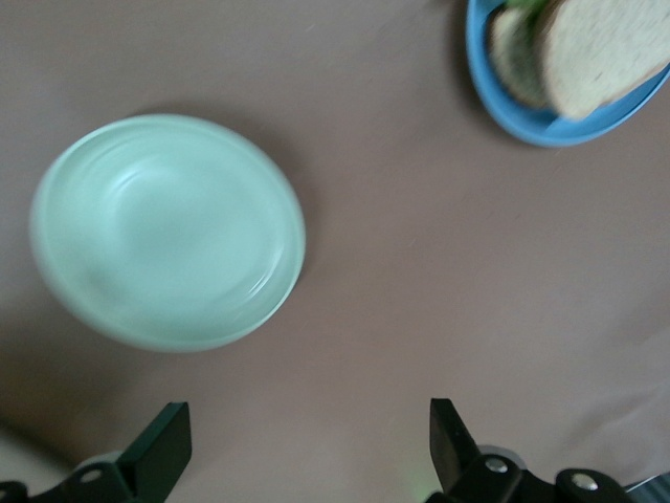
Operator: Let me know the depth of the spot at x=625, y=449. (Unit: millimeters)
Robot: 611 mm
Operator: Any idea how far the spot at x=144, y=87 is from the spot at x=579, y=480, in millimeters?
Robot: 330 mm
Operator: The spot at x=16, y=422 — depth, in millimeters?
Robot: 390 mm
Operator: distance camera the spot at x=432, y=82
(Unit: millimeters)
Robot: 331 mm
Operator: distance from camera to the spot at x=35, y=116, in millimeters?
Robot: 288 mm
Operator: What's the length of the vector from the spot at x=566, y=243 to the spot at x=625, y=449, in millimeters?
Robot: 407 mm
